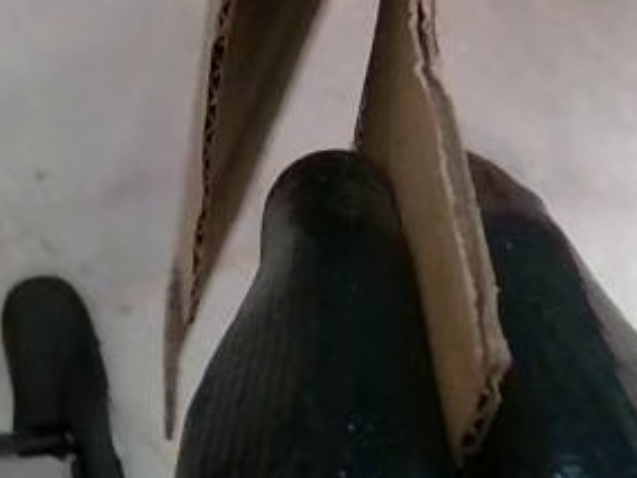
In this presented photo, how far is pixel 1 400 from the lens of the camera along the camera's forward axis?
73.8cm

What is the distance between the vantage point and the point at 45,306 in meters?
0.700

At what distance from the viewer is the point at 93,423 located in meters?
0.687

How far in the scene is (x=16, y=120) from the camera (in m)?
0.727

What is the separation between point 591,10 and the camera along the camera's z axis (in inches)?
26.53

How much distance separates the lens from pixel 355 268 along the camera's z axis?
0.224 feet

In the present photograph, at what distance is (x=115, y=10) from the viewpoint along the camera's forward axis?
71.3 centimetres

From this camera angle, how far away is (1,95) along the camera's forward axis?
72.8 cm
